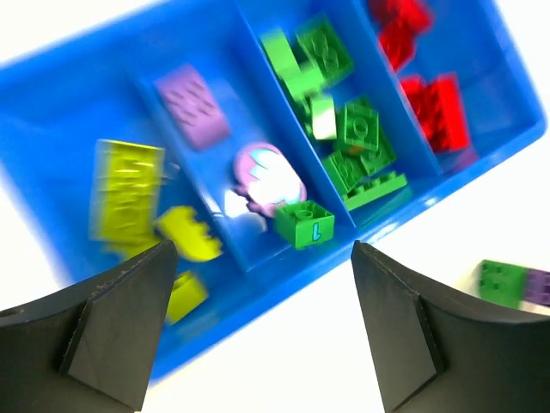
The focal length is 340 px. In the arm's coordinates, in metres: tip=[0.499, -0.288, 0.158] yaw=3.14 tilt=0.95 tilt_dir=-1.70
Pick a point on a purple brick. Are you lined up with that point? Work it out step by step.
Purple brick: at (184, 90)
Where the gripper would land if it went straight down: (241, 239)
Error right in the picture ≈ -0.045 m
Error up in the picture ≈ 0.114 m
Picture right, in the arm's axes = (cos(yaw), sin(yaw)) = (cos(3.14), sin(3.14)) = (-1.000, 0.002)
Picture up, in the arm's axes = (-sin(yaw), cos(yaw)) = (-0.002, -1.000)
Move = error right × picture right + error up × picture up = -0.045 × (-1.000, 0.002) + 0.114 × (-0.002, -1.000) = (0.045, -0.114) m
Target = tip + move = (0.499, -0.288) + (0.045, -0.114) = (0.544, -0.402) m
Distance to move = √(0.045² + (-0.114)²) = 0.123 m
Lined up (within 0.02 m)? 0.123 ≥ 0.02, so no
